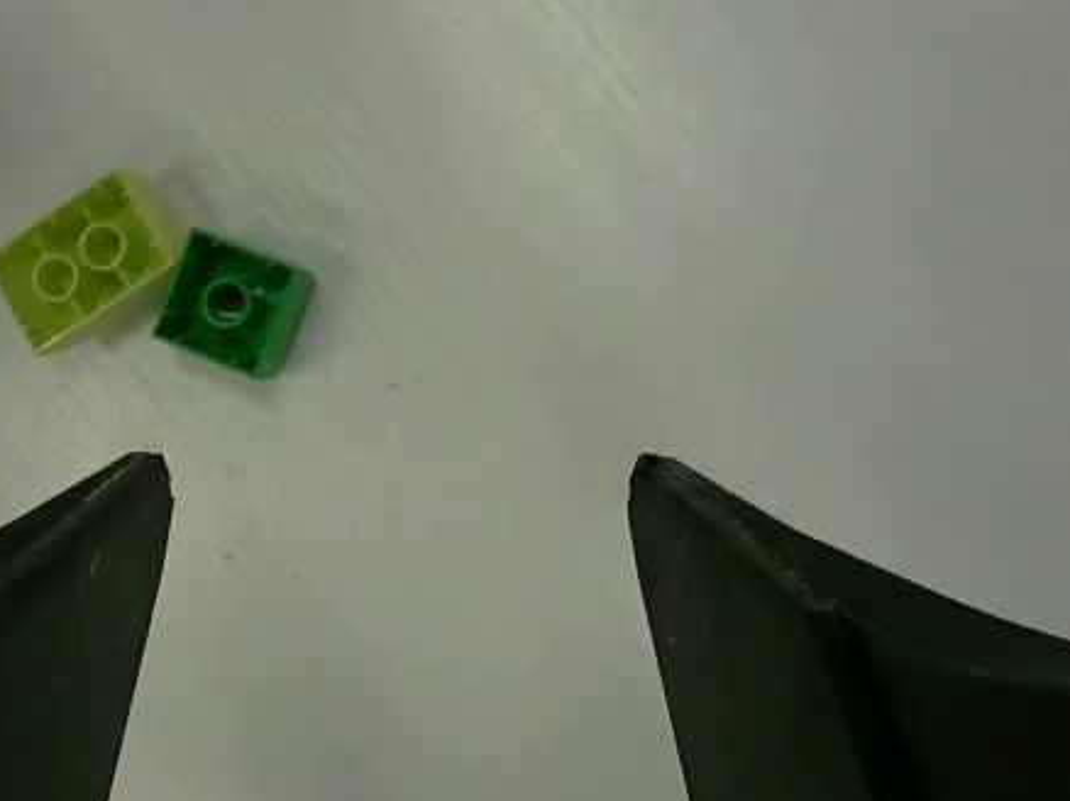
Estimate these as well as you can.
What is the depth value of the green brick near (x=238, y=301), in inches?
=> 10.5 inches
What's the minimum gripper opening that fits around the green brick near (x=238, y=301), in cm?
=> 3.6 centimeters
